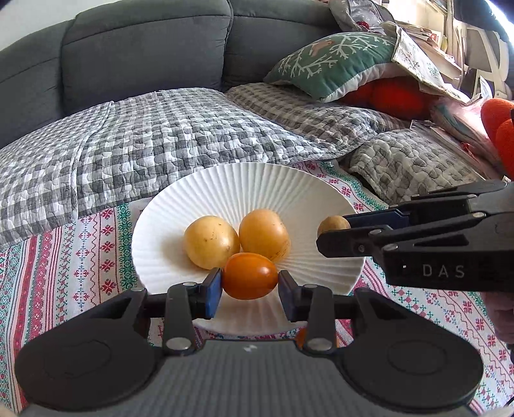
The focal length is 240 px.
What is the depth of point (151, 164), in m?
0.293
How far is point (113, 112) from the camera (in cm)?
50.5
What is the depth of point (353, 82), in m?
0.399
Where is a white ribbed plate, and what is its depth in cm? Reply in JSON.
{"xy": [227, 191], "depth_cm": 27.6}
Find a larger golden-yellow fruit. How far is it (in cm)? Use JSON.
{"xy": [211, 241], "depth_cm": 19.1}
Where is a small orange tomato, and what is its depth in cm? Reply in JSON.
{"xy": [250, 275], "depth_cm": 14.1}
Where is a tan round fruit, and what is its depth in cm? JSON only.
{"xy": [334, 222], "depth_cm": 15.6}
